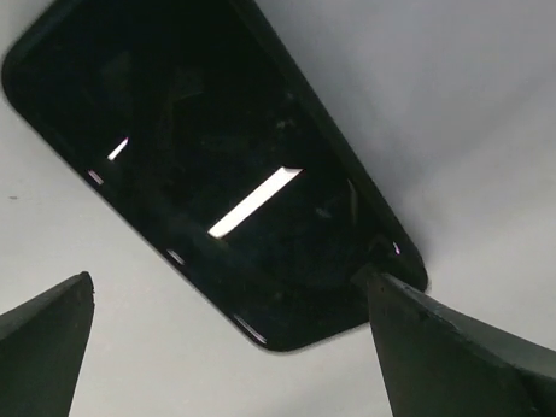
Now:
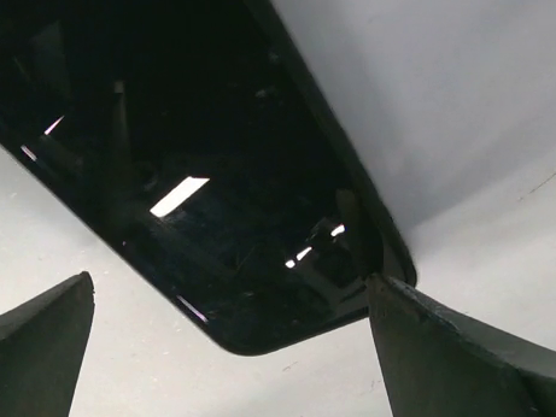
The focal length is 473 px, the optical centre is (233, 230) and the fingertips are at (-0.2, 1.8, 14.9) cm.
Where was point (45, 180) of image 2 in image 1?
[109, 200]
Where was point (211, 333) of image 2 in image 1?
[247, 333]
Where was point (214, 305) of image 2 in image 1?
[249, 307]
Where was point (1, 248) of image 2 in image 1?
[69, 261]
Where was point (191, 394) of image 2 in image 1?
[232, 394]
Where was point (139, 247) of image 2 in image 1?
[184, 255]
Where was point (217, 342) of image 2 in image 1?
[254, 343]
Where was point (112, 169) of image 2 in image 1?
[163, 189]
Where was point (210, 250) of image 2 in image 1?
[244, 256]
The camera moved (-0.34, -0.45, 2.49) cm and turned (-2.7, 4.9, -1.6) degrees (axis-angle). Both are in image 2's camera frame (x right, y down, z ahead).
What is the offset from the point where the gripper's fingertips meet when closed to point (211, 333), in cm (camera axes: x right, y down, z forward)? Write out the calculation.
In image 1: (247, 333)
Lens distortion: small
Without the rotation = (247, 333) rotated by (2.7, -4.9, 1.6) degrees = (204, 310)
Disparity in y = 310 − 333 = -23 px
Pixels from centre = 310 − 230 = 80 px
Depth = (focal length × move down − pixels from centre × move ahead) ÷ disparity = (473 × (-0.45) − 80 × 2.49) ÷ (-23) = (-212.85 − 199.2) ÷ (-23) = -412.05 ÷ (-23) = 17.9 cm
Right of the camera = (x − centre x) × depth ÷ focal length = (211 − 233) × 17.9 ÷ 473 = -0.8 cm
Down from the camera = (y − centre y) × depth ÷ focal length = (333 − 230) × 17.9 ÷ 473 = 3.9 cm
Offset = (right, down, depth) − fingertips = (-0.8, 3.9, 17.9) − (-0.2, 1.8, 14.9) = (-0.6, 2.1, 3.0) cm
Between the fingers? no
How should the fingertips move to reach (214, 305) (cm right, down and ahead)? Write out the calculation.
In image 1: (249, 307)
Lens distortion: small
Without the rotation = (249, 307) rotated by (2.7, -4.9, 1.6) degrees = (207, 284)
Disparity in y = 284 − 305 = -21 px
Pixels from centre = 284 − 230 = 54 px
Depth = (focal length × move down − pixels from centre × move ahead) ÷ disparity = (473 × (-0.45) − 54 × 2.49) ÷ (-21) = (-212.85 − 134.46) ÷ (-21) = -347.31 ÷ (-21) = 16.5 cm
Right of the camera = (x − centre x) × depth ÷ focal length = (214 − 233) × 16.5 ÷ 473 = -0.7 cm
Down from the camera = (y − centre y) × depth ÷ focal length = (305 − 230) × 16.5 ÷ 473 = 2.6 cm
Offset = (right, down, depth) − fingertips = (-0.7, 2.6, 16.5) − (-0.2, 1.8, 14.9) = (-0.5, 0.8, 1.6) cm
Between the fingers? maybe
